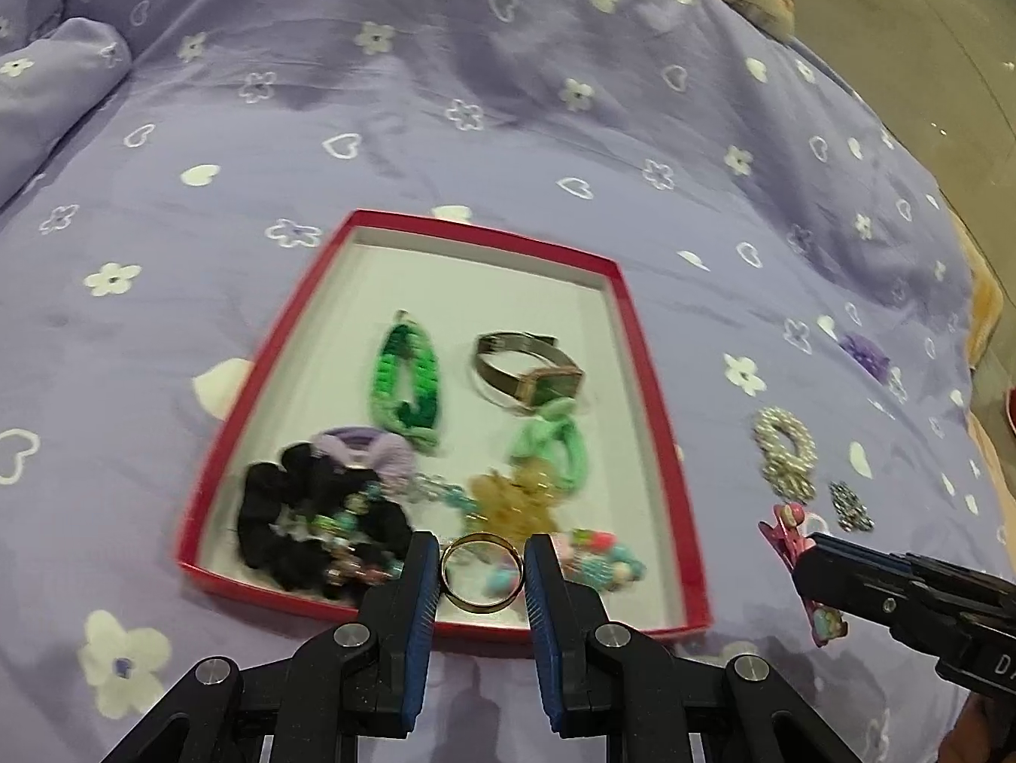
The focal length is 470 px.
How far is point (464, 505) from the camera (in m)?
0.205
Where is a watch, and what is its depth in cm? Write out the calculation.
Location: (540, 385)
Edge pixels: (473, 364), (583, 379)
Span in the image = sqrt((583 - 473)**2 + (379 - 364)**2) = 111 px
Physical span ~ 6.2 cm
Depth = focal length * physical span / span in the image = 470 * 6.2 / 111 = 26.3 cm
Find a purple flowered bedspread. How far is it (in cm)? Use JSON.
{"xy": [540, 85], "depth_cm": 41.8}
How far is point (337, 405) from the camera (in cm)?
23.2
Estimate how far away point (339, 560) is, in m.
0.163
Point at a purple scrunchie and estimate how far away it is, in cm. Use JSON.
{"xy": [386, 453], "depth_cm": 20.3}
